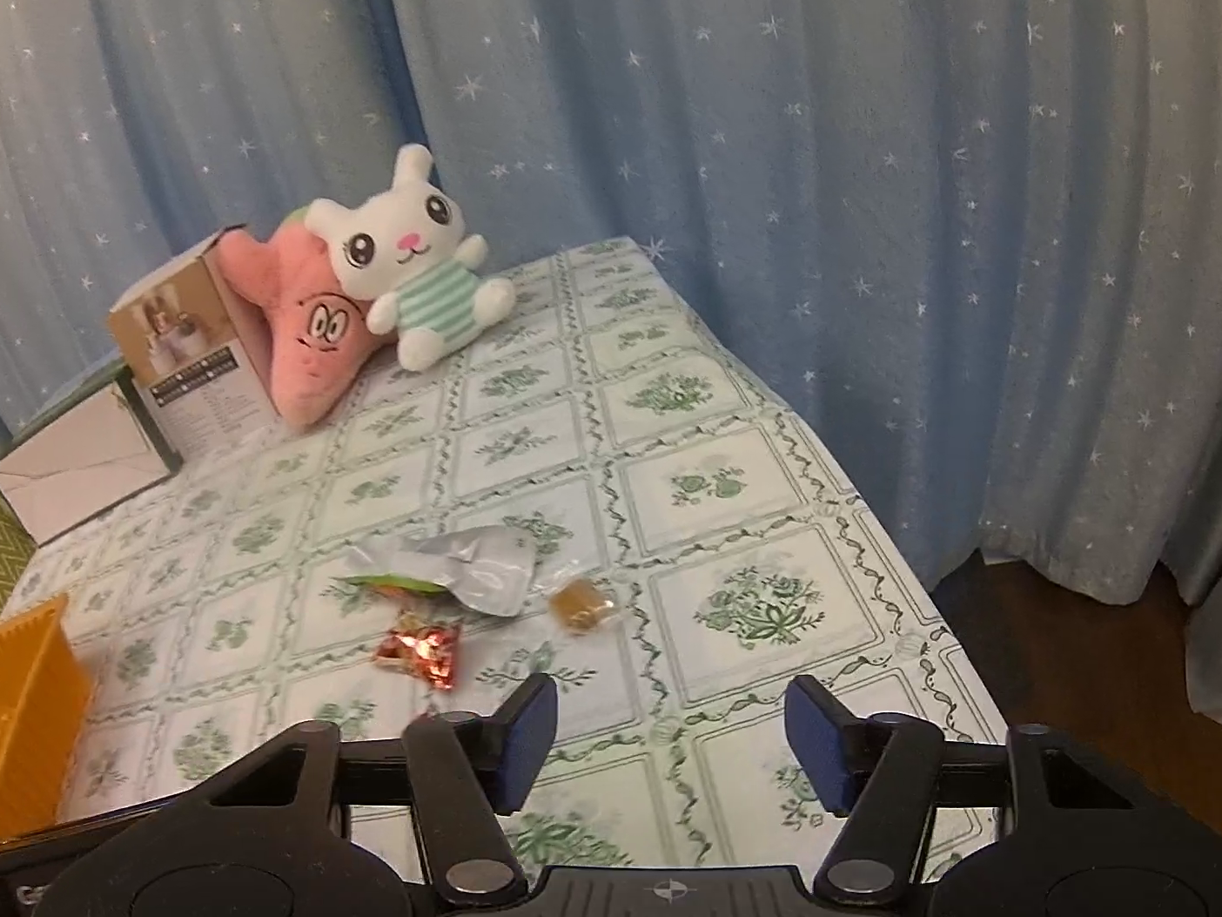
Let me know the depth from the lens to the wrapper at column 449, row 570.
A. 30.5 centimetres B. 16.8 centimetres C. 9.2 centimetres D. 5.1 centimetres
A
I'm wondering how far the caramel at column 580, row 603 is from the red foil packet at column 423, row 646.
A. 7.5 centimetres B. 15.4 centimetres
A
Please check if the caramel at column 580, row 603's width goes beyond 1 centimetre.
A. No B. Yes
B
